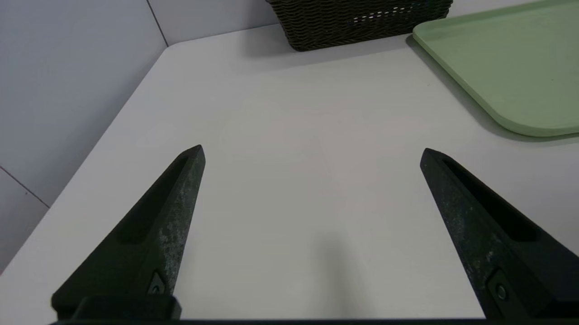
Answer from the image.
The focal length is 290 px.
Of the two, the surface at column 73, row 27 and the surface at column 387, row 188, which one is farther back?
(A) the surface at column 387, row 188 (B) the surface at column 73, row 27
B
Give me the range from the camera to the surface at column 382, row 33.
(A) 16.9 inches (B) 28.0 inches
A
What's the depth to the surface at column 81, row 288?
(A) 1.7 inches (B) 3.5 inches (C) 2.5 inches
C
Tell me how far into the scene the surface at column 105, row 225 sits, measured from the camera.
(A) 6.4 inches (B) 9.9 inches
B
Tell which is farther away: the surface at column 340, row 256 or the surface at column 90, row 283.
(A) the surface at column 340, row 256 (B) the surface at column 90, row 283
A
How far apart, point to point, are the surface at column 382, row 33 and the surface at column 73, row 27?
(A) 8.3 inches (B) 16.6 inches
B
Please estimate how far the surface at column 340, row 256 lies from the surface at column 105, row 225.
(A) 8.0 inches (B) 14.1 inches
A
